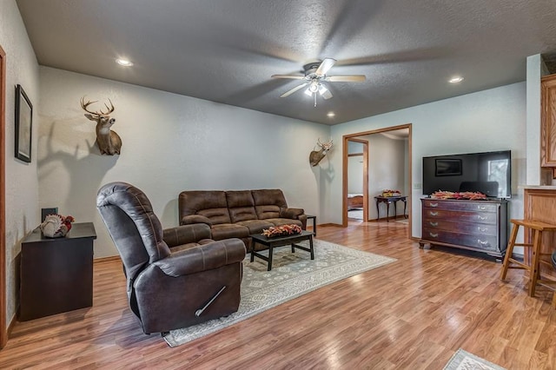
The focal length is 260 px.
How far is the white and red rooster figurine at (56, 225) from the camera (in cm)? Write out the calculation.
Endpoints: (39, 226), (72, 225)
True span ≈ 31.6 cm
Apparent span = √((72 - 39)² + (226 - 225)²) = 33 px
Distance = focal length × true span / apparent span = 260 × 31.6 / 33 = 249.0 cm
